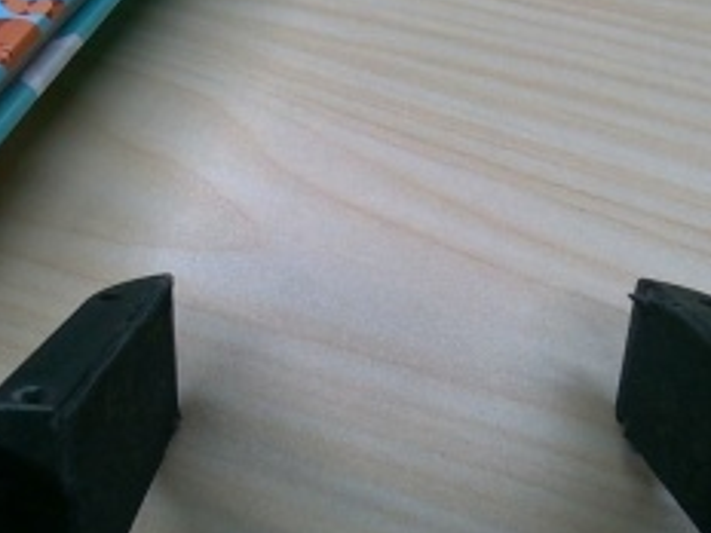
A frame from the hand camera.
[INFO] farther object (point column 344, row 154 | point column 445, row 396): point column 344, row 154
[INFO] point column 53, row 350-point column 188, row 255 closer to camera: point column 53, row 350
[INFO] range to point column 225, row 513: 9.6 centimeters
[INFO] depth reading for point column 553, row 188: 12.8 centimeters
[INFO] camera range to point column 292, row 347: 11.0 centimeters
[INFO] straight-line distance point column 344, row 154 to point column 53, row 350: 7.5 centimeters
